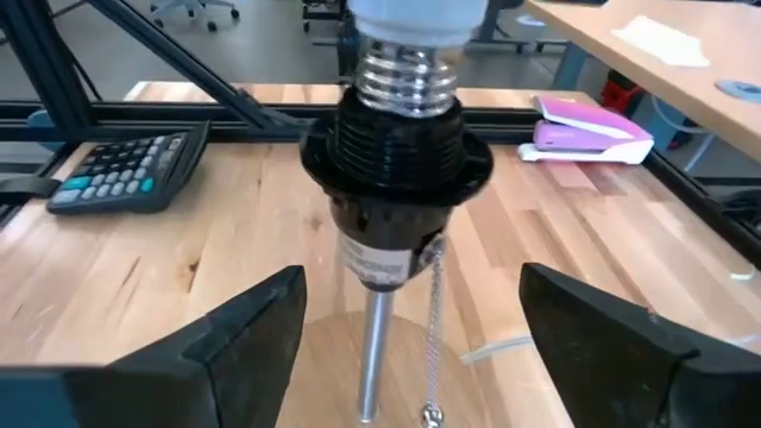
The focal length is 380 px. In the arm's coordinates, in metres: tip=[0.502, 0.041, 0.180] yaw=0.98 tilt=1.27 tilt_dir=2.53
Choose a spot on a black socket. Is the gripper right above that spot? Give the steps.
Black socket: pixel (395, 168)
Going straight down, the gripper lands: below the picture
Gap right in the picture ≈ -0.008 m
Gap up in the picture ≈ 0.013 m
Picture right, in the arm's axes = (cos(yaw), sin(yaw)) = (cos(0.98), sin(0.98)) = (0.557, 0.830)
Picture up, in the arm's axes = (-sin(yaw), cos(yaw)) = (-0.830, 0.557)
Move = gap right * picture right + gap up * picture up = -0.008 * (0.557, 0.830) + 0.013 * (-0.830, 0.557) = (-0.015, 0.001) m
Target = tip + move = (0.502, 0.041) + (-0.015, 0.001) = (0.487, 0.042) m
Length of the move = sqrt((-0.015)^2 + 0.001^2) = 0.015 m
Lined up (within 0.02 m)? 0.015 < 0.02, so yes
